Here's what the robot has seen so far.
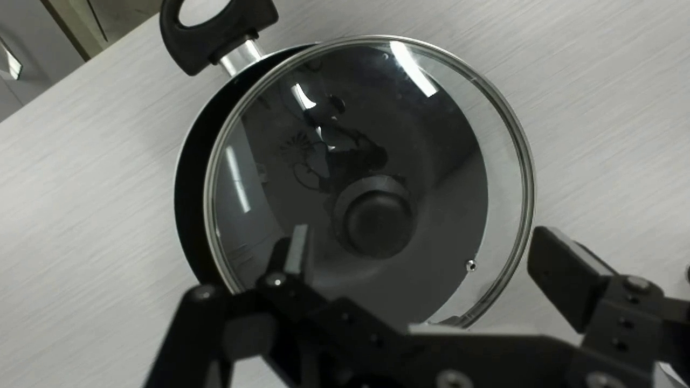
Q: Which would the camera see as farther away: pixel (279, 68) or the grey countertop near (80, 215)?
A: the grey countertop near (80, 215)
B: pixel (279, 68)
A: A: the grey countertop near (80, 215)
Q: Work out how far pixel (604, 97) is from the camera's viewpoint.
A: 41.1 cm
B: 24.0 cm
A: A: 41.1 cm
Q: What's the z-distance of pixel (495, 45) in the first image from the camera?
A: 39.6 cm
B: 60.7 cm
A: A: 39.6 cm
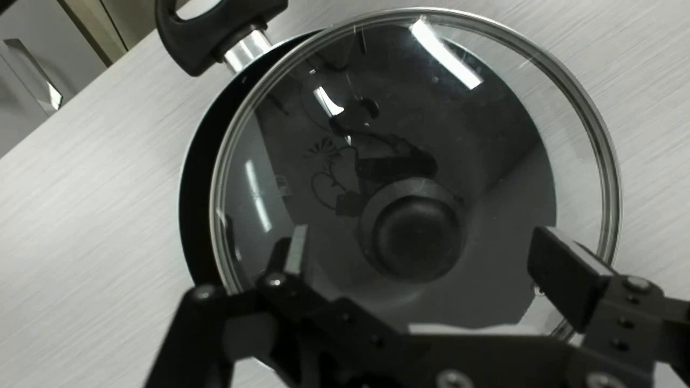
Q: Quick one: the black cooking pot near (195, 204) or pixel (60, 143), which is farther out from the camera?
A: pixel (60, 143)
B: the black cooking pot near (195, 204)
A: A: pixel (60, 143)
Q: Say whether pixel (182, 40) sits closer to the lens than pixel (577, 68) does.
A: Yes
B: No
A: A: Yes
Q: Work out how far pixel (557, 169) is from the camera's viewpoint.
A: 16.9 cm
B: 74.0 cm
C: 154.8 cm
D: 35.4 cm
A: D: 35.4 cm
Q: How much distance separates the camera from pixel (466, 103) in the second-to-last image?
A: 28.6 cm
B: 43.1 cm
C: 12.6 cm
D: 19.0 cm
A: A: 28.6 cm
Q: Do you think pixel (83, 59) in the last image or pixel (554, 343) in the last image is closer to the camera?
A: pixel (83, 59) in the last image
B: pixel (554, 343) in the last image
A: B: pixel (554, 343) in the last image
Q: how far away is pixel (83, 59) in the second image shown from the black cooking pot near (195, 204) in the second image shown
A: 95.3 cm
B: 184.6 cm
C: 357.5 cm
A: A: 95.3 cm
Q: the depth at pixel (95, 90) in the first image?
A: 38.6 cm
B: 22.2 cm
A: A: 38.6 cm
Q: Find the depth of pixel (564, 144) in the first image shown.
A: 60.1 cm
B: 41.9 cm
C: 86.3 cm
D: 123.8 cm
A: B: 41.9 cm
